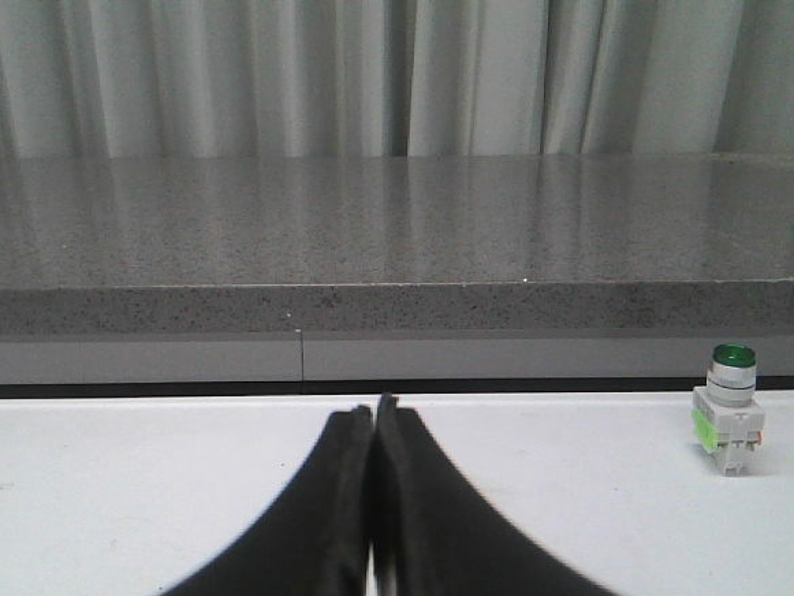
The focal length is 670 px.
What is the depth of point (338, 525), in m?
0.079
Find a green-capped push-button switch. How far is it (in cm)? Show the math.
Position in the image: (729, 428)
Opposite edges: (718, 344), (737, 473)
Size in pixels = sqrt((737 - 718)^2 + (473 - 344)^2) = 130 px
Physical size: about 8.4 cm
Distance = focal length * physical size / size in pixels = 670 * 8.4 / 130 = 43.3 cm
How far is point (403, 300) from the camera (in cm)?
51.4
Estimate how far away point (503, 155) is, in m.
1.085
